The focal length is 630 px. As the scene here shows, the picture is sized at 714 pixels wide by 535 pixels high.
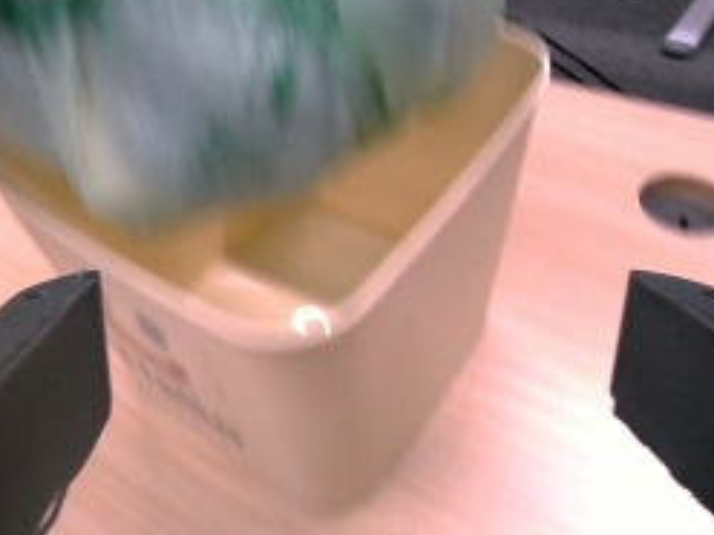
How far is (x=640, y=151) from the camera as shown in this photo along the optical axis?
15.66 inches

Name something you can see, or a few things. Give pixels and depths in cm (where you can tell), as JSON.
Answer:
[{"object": "bin", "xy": [375, 346], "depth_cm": 17.9}, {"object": "bag", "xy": [202, 44]}]

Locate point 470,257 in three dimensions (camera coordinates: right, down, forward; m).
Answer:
(0.039, -0.004, 0.222)

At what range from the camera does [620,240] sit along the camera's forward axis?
13.86 inches

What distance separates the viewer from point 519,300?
0.328m

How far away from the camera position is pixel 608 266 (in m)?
0.341

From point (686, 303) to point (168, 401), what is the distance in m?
0.242

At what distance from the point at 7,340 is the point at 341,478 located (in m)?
0.183

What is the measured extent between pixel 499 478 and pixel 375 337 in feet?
0.426

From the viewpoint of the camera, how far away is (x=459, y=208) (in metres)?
0.186

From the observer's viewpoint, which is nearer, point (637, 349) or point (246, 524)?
point (637, 349)

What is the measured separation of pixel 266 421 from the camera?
0.196m

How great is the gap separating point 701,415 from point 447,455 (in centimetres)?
20.4

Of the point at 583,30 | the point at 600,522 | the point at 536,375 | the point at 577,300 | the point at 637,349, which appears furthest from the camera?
the point at 583,30

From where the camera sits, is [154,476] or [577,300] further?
[577,300]

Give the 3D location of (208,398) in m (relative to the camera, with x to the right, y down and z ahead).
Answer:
(-0.052, 0.046, 0.215)

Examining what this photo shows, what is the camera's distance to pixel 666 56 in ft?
5.117

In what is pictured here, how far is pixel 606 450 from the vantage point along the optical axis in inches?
10.86
